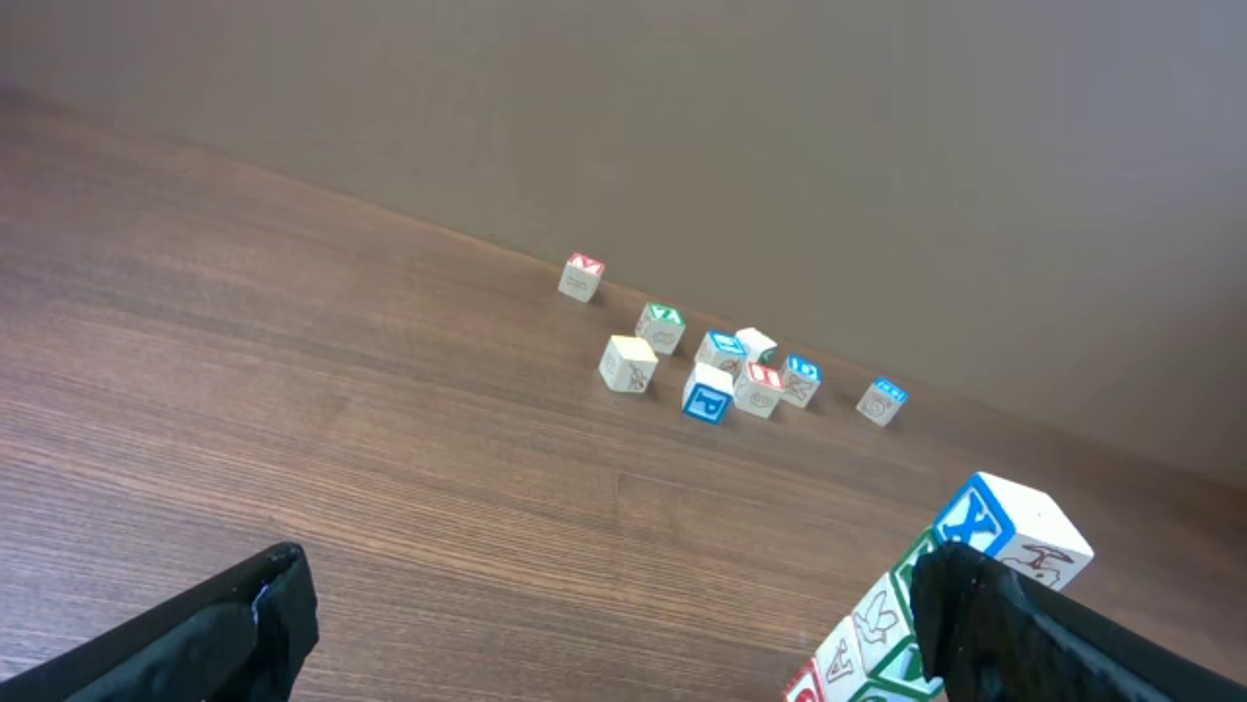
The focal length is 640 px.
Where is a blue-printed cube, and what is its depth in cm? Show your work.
Position in the image: (708, 389)
Endpoints: (699, 419), (717, 369)
Size in pixels = √((717 − 699)² + (419 − 369)²) = 53 px
Actual size ≈ 4.0 cm
Depth = focal length × actual size ÷ size in pixels = 640 × 4.0 ÷ 53 = 48.3 cm
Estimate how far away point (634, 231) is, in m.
0.615
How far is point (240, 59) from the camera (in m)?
0.532
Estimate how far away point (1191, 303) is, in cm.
66.3
